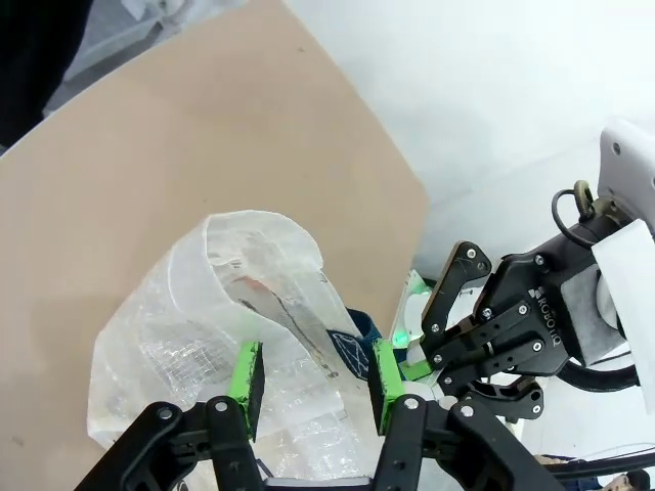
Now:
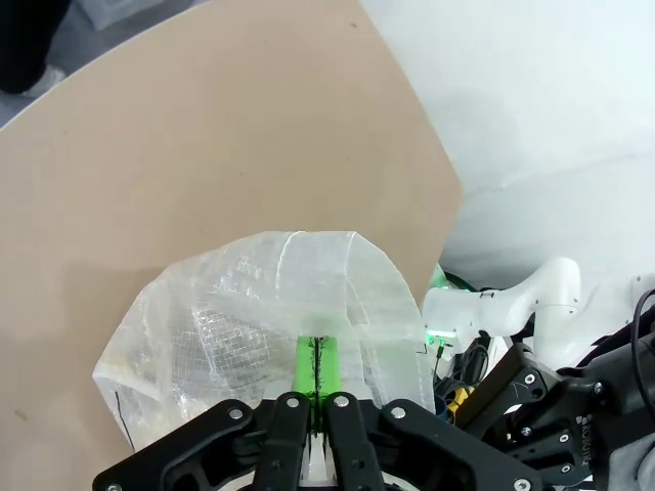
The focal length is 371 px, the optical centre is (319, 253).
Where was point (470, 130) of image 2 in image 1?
[433, 138]
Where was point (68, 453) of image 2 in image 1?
[64, 476]
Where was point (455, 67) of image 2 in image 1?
[411, 78]
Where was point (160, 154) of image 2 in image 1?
[125, 191]
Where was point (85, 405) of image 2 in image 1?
[76, 429]
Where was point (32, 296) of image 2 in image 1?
[19, 329]
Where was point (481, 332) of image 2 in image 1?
hidden
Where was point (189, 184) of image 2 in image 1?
[155, 216]
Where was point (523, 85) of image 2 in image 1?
[479, 86]
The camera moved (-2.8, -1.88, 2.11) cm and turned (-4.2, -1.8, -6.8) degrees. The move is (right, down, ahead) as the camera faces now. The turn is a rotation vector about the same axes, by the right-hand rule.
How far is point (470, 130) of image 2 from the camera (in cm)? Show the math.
In image 1: (433, 138)
Lens distortion: too large to triangulate
Depth ≈ 118.1 cm
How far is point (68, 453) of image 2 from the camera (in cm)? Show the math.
In image 1: (64, 476)
Lens distortion: too large to triangulate
Depth ≈ 24.7 cm
